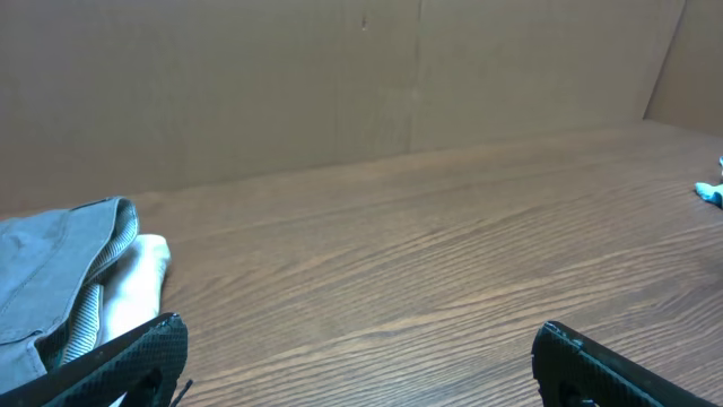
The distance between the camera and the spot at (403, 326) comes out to 0.328 meters.
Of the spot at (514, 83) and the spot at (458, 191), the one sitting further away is the spot at (514, 83).
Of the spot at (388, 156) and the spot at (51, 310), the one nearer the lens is the spot at (51, 310).
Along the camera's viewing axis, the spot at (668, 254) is 0.420 meters out.
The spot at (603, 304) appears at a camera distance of 0.349 meters.
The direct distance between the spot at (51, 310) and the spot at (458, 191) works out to 0.485 meters.
